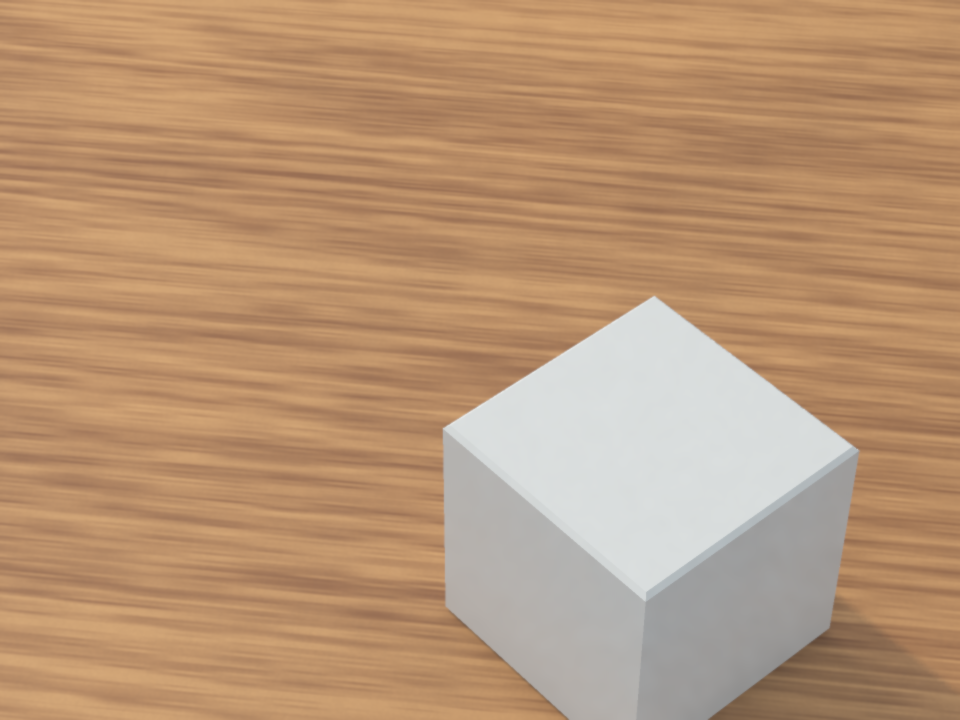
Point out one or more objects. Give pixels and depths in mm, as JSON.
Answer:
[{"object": "block", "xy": [644, 523], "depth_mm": 406}]

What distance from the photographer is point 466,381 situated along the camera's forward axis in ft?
1.646

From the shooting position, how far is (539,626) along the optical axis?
43.0cm

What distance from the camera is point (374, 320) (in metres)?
0.515

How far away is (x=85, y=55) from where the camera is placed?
22.81 inches

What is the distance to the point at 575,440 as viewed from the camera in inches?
16.50

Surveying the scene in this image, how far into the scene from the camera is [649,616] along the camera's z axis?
39.9 cm

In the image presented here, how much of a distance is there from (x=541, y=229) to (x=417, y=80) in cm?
6.1

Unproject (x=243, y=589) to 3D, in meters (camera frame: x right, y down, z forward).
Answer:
(-0.046, 0.045, 0.462)

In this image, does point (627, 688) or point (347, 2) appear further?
point (347, 2)

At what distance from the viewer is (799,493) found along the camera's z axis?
41.2cm

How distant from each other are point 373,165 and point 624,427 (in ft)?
0.492

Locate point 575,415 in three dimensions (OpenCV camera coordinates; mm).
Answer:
(17, 10, 423)

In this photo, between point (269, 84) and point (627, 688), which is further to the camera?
point (269, 84)

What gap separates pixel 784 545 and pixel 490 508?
2.06 inches

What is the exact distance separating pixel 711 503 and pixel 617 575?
0.023m

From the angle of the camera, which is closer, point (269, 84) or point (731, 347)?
point (731, 347)

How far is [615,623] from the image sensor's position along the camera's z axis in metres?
0.407
